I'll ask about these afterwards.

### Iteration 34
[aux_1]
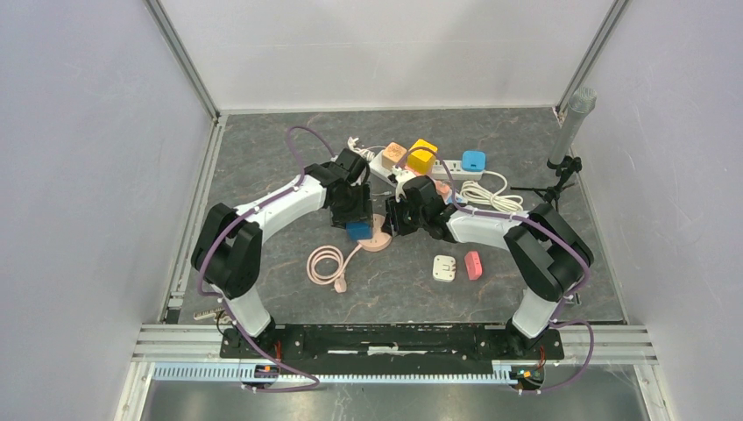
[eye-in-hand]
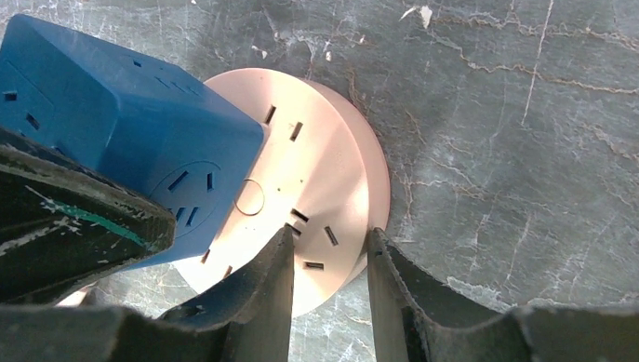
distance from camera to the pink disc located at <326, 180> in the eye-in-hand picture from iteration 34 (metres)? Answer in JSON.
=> {"result_m": 0.144}

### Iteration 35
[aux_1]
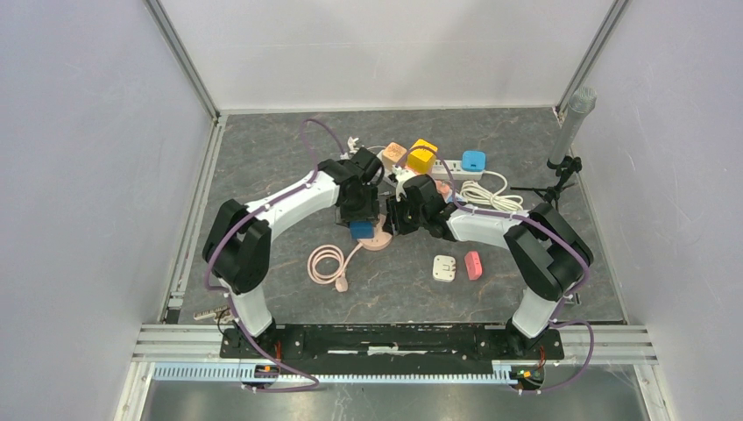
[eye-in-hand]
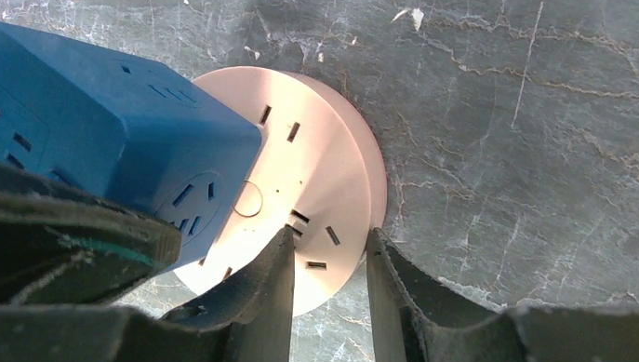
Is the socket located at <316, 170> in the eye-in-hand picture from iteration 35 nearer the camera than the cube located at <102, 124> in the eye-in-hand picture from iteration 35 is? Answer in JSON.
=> {"result": false}
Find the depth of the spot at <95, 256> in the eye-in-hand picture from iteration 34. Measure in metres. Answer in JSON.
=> {"result_m": 0.106}
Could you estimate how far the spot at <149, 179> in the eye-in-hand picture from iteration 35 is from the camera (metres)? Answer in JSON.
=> {"result_m": 0.107}
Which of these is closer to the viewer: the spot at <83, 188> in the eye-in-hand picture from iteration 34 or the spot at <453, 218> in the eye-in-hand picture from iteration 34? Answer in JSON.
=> {"result": "spot at <83, 188> in the eye-in-hand picture from iteration 34"}
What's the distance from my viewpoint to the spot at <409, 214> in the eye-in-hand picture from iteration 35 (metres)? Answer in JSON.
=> {"result_m": 0.165}
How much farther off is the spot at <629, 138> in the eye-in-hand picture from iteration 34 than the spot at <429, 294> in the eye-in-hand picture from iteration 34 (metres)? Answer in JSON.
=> {"result_m": 0.047}
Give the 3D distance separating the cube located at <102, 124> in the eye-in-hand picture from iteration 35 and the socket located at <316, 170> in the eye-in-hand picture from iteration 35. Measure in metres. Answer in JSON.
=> {"result_m": 0.070}
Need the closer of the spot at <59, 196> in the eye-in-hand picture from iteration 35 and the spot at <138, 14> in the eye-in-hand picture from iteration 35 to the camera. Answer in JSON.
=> {"result": "spot at <59, 196> in the eye-in-hand picture from iteration 35"}
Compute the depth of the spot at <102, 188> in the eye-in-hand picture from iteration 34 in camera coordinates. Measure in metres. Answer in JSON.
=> {"result_m": 0.097}
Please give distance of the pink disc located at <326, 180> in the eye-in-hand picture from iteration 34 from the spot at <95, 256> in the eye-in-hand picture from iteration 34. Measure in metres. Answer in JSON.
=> {"result_m": 0.074}
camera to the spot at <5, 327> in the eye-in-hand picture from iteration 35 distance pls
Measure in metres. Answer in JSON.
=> {"result_m": 0.035}
